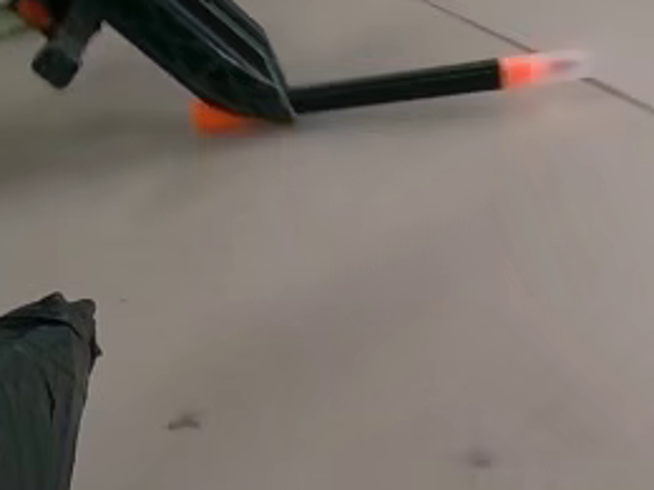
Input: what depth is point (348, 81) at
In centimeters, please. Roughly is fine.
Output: Roughly 34 centimeters from the viewpoint.
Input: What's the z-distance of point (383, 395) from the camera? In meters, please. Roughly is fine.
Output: Looks like 0.25 meters.
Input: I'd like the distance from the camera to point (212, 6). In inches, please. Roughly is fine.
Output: About 12 inches from the camera.
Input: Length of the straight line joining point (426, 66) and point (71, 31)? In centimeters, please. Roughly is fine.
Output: 13 centimeters or so.
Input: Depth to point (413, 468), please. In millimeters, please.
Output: Approximately 231 millimeters.
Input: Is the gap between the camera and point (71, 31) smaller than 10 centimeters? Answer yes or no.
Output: no
